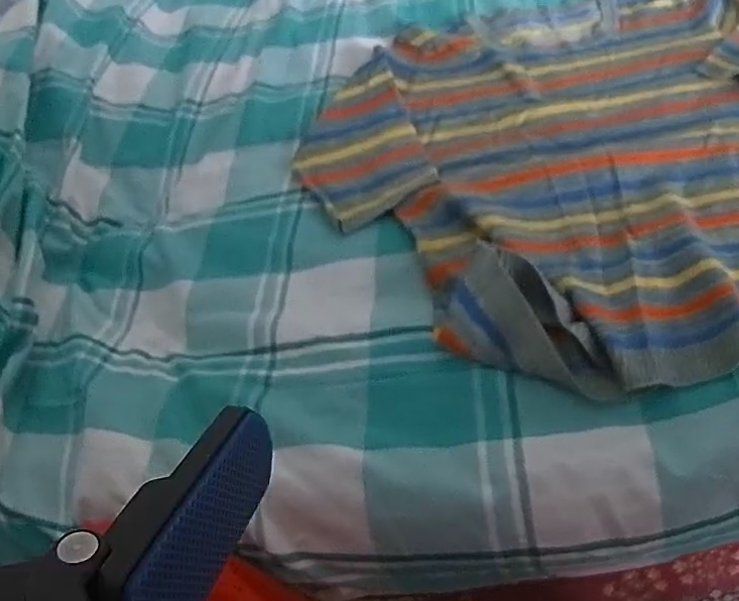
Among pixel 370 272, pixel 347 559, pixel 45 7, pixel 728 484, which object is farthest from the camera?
pixel 45 7

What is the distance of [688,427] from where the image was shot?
1.105 ft

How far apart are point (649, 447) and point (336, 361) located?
0.22m

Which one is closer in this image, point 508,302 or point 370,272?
point 508,302

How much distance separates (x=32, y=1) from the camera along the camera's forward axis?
0.72 m

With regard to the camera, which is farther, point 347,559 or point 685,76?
point 685,76

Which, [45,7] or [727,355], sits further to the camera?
[45,7]

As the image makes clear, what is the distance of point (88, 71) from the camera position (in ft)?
2.35

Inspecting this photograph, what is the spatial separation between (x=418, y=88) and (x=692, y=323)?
1.274ft

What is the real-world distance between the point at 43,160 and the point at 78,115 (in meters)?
0.07

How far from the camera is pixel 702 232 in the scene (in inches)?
16.12

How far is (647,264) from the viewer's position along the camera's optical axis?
0.40 meters

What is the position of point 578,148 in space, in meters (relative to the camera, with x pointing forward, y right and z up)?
(0.507, 0.178, 0.131)

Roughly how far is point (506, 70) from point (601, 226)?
0.797ft

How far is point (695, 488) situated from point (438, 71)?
0.49 metres

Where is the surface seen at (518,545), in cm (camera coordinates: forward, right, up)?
(34.8, 8.2, -14.8)

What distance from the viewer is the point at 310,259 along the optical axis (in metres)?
0.53

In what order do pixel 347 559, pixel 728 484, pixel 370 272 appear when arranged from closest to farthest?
1. pixel 728 484
2. pixel 347 559
3. pixel 370 272

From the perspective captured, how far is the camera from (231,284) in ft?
1.76

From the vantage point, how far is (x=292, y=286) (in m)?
0.51

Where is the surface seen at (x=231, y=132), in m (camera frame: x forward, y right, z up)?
(0.667, -0.159, 0.179)

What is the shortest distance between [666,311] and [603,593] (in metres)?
0.50

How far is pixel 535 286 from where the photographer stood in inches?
15.89
